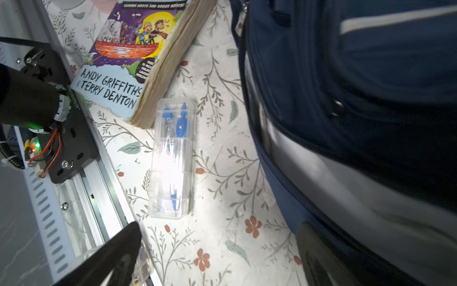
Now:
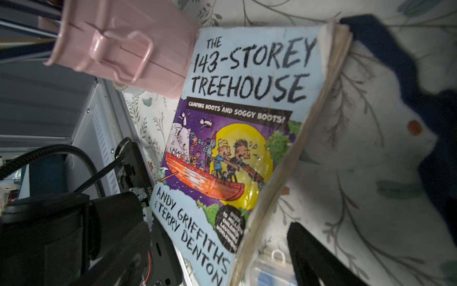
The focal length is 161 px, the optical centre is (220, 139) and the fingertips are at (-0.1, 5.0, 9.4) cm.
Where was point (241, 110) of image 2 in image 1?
[161, 4]
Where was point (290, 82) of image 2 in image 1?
out of view
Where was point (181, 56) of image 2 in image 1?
out of view
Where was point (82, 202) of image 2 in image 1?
out of view
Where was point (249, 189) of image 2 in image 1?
[161, 44]
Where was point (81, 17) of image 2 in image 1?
out of view
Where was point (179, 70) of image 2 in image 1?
out of view
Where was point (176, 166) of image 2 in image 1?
[105, 48]
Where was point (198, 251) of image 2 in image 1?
[118, 97]
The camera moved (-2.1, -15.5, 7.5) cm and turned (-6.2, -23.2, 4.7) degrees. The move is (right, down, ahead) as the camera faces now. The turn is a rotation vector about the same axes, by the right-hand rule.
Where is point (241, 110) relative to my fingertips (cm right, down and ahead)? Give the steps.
Same point in image 1: (161, 4)
Lens distortion: small, but non-square pixels can throw off triangulation
Estimated depth ≈ 12.3 cm
Right of the camera = (x - centre x) · depth / focal length = (241 - 220) · 12.3 / 161 = 1.6 cm
Down from the camera = (y - centre y) · depth / focal length = (110 - 139) · 12.3 / 161 = -2.2 cm
Offset = (right, down, depth) - fingertips = (1.6, -2.2, 12.3) - (-0.1, 5.0, 9.4) = (1.7, -7.2, 2.9) cm
Between the fingers? no
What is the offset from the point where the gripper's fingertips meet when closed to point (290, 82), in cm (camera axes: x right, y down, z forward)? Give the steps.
Same point in image 1: out of view, so can't triangulate
Estimated depth ≈ 9.9 cm
Right of the camera ≈ 4.4 cm
Down from the camera ≈ -3.3 cm
Offset = (right, down, depth) - fingertips = (4.4, -3.3, 9.9) - (-0.1, 5.0, 9.4) = (4.5, -8.3, 0.5) cm
Between the fingers? no
